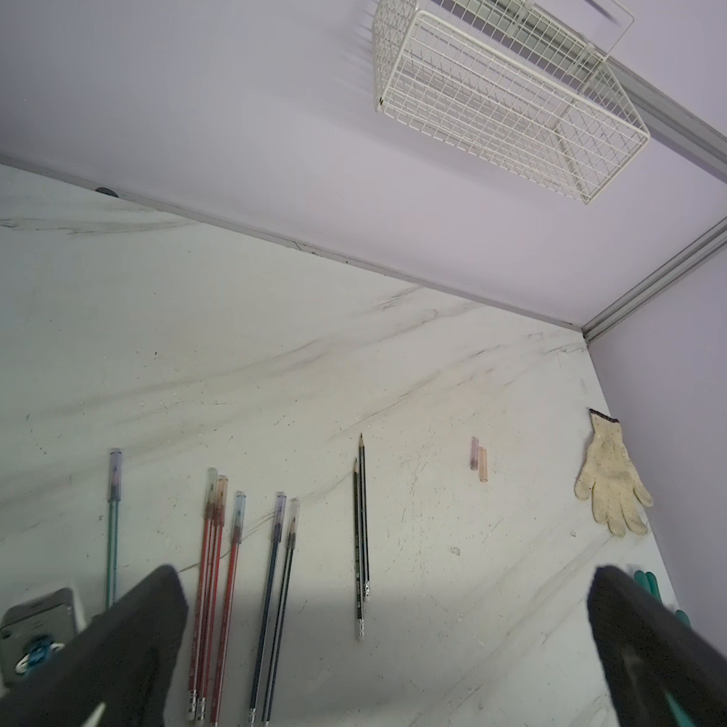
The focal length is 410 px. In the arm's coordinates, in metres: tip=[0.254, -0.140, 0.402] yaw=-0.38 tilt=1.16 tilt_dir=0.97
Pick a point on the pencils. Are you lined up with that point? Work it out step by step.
Pencils: pixel (214, 566)
Where the gripper would land, going straight down: (205, 657)
Error right in the image ~ -0.011 m, after correcting for the viewing angle (in raw pixels, the point is right of the landing spot)
Error up in the image ~ 0.070 m
Image right, in the arm's axes = (cos(yaw), sin(yaw)) = (cos(-0.38), sin(-0.38)) = (0.929, -0.371)
Image up, in the arm's axes = (-sin(yaw), cos(yaw)) = (0.371, 0.929)
Move = error right * image right + error up * image up = -0.011 * (0.929, -0.371) + 0.070 * (0.371, 0.929) = (0.016, 0.069) m
Target = tip + move = (0.254, -0.140) + (0.016, 0.069) = (0.270, -0.071) m
Distance to move = sqrt(0.016**2 + 0.069**2) = 0.071 m
Lined up (within 0.02 m)? 0.071 >= 0.02, so no
